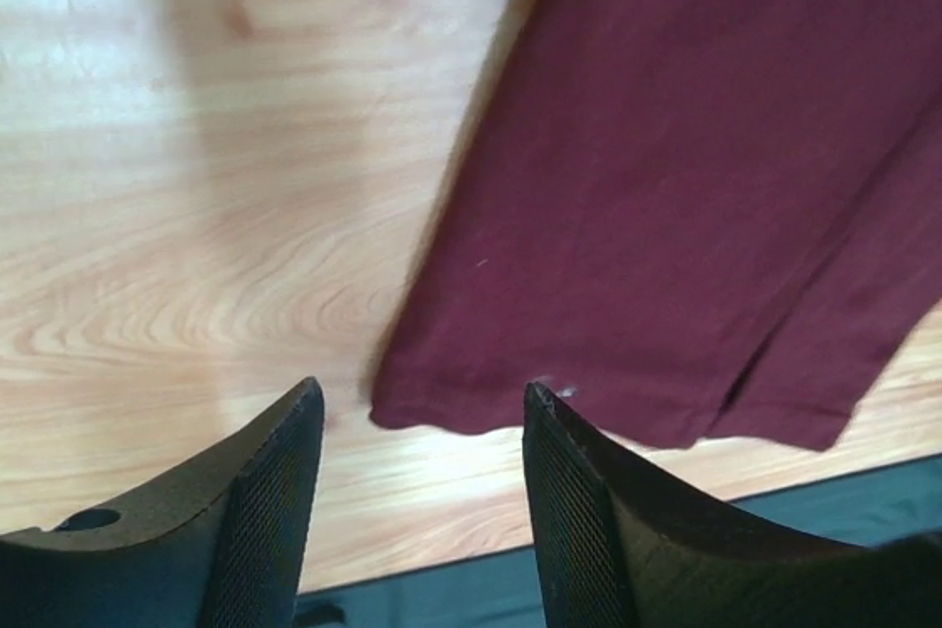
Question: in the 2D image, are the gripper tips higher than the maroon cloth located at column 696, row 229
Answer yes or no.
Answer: No.

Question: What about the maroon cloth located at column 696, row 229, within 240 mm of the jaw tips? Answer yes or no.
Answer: Yes.

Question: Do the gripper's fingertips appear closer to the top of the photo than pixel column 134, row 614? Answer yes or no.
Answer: Yes.

